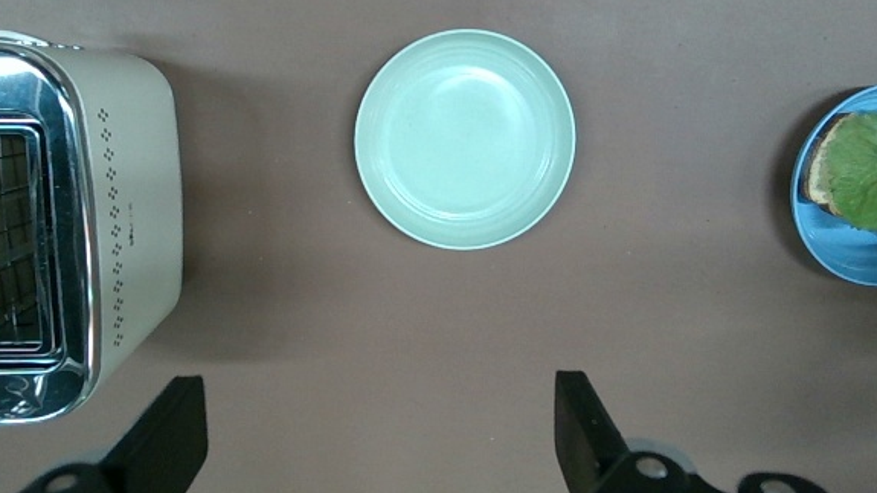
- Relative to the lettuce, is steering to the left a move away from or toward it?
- Away from.
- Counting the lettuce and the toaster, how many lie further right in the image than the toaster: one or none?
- One.
